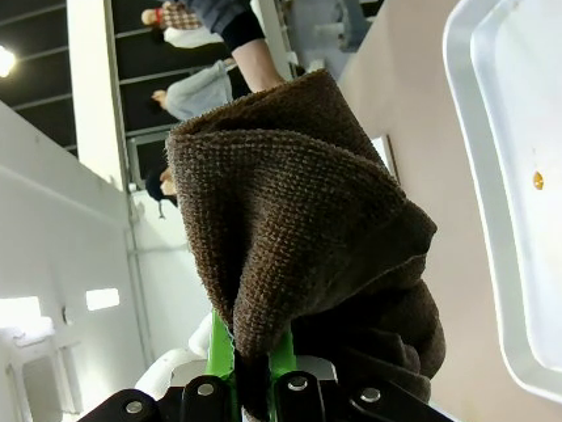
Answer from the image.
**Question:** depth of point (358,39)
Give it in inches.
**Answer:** Around 86.4 in

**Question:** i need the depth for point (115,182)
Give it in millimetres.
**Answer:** Around 5457 mm

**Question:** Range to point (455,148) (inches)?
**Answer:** Around 20.6 in

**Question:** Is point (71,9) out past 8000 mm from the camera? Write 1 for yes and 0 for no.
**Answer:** 0

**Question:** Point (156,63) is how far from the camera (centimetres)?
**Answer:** Around 590.7 cm

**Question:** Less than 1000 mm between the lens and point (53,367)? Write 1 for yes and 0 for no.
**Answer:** 0

